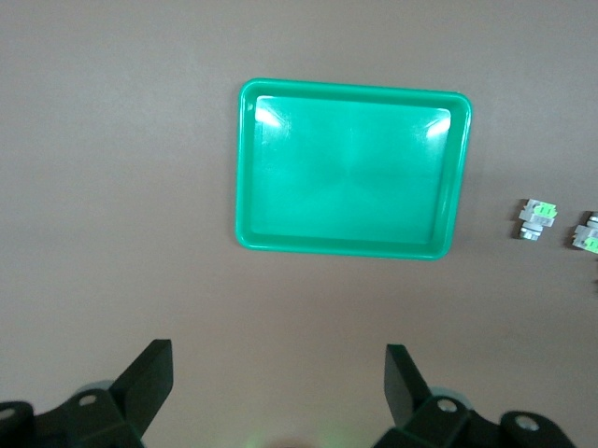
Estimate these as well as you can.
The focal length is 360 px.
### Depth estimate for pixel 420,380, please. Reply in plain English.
Depth: 12.0 cm.

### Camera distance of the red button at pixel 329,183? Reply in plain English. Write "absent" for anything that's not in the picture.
absent

